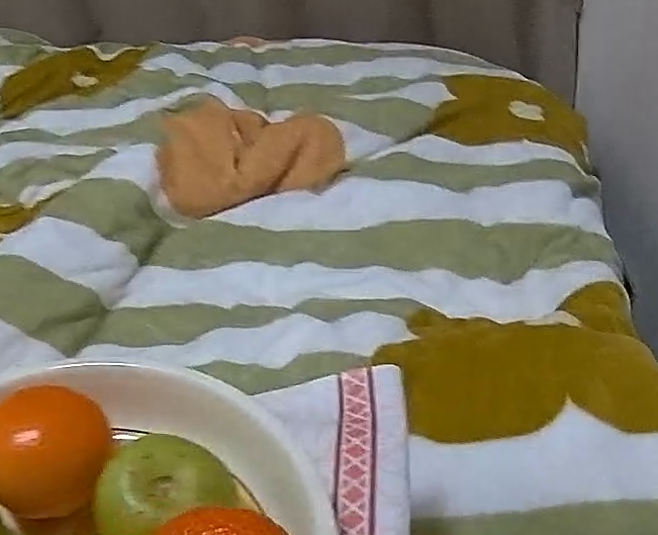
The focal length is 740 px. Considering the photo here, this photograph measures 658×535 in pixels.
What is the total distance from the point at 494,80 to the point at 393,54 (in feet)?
0.614

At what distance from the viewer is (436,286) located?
0.693 metres

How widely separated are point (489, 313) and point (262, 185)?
0.308 meters

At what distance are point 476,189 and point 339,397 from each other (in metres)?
0.504

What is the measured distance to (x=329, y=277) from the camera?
2.347 feet

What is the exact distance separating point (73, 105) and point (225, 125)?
0.301 meters

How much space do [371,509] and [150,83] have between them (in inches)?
34.99

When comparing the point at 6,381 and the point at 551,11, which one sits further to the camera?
the point at 551,11

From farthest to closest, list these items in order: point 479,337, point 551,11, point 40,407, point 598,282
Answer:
1. point 551,11
2. point 598,282
3. point 479,337
4. point 40,407

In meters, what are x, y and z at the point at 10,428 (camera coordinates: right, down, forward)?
(-0.122, 0.060, 0.266)

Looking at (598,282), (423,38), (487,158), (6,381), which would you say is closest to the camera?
(6,381)

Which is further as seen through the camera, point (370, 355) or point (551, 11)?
point (551, 11)

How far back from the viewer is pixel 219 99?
96.1 cm

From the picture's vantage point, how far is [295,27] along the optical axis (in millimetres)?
1350

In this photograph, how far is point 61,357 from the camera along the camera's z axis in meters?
0.632

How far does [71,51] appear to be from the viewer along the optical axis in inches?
46.46

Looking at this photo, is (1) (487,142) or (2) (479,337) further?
(1) (487,142)

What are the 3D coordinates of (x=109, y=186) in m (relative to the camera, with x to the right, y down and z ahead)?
(-0.225, -0.088, 0.763)

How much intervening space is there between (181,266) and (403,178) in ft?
0.870

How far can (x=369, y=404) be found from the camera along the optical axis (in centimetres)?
34.9

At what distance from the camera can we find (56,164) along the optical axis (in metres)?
0.877

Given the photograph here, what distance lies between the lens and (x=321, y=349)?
1.826 feet

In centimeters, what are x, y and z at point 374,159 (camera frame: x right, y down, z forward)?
(5.4, -12.6, 87.2)
